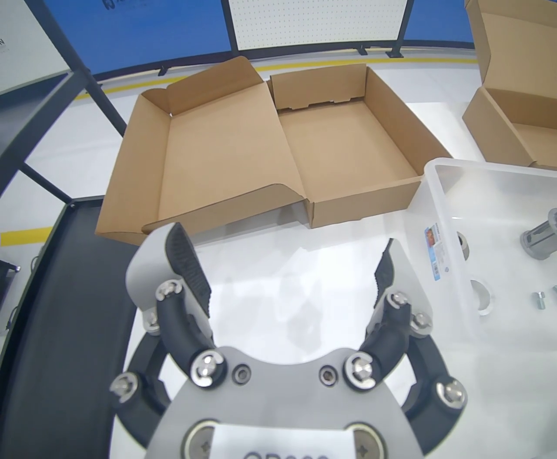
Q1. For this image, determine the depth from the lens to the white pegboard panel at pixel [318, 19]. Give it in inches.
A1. Approximately 51.6 in.

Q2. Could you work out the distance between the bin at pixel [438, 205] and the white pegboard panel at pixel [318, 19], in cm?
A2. The distance is about 179.1 cm.

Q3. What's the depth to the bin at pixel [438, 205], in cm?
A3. Around 20.3 cm.

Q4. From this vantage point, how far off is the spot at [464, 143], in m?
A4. Roughly 0.361 m from the viewpoint.

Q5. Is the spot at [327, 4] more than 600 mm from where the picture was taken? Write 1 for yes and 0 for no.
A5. 1

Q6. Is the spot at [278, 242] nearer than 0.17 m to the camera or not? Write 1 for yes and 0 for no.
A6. 0

